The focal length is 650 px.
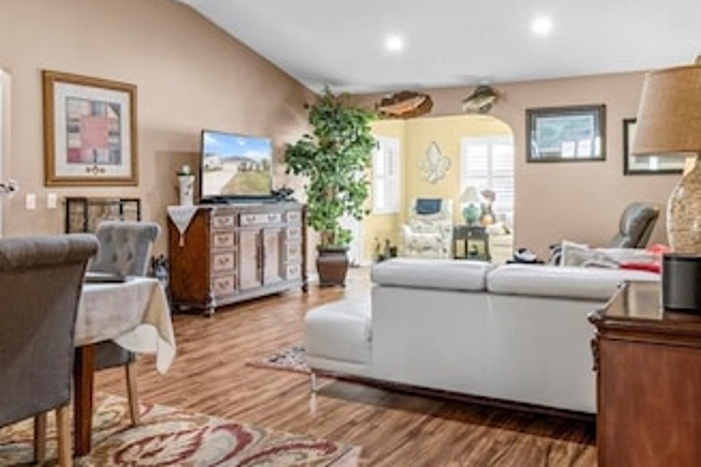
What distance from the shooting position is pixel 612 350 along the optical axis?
1.82m

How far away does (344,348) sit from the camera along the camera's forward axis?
3583mm

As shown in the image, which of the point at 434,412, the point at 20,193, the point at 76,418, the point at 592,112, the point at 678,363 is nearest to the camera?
the point at 678,363

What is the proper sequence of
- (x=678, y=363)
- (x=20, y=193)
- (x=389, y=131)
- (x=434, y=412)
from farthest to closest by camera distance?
(x=389, y=131) > (x=20, y=193) > (x=434, y=412) > (x=678, y=363)

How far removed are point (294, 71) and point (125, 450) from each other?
18.9ft

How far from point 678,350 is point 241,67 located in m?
6.28

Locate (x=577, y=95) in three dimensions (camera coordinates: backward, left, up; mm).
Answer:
(-7200, -2568, 1564)

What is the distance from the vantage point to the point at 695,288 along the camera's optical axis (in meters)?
1.81

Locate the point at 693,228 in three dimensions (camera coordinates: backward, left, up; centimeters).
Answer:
(-206, -111, 2)

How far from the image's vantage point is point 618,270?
314 centimetres

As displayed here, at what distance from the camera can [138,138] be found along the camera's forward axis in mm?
6089

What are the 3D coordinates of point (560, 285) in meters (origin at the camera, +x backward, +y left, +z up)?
(-2.93, -0.95, -0.23)

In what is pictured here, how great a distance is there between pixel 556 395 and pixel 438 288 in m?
0.74

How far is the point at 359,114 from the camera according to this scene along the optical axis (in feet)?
25.6

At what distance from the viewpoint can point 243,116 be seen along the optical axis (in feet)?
24.0

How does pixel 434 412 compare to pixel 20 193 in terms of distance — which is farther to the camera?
pixel 20 193

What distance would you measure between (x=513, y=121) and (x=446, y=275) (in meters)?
4.93

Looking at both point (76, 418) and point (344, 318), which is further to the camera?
point (344, 318)

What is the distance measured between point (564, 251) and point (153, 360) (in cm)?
290

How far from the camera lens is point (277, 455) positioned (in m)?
2.88

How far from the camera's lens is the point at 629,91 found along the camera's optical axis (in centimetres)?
688

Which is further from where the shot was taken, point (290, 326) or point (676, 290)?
point (290, 326)

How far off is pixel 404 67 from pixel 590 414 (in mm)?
5255
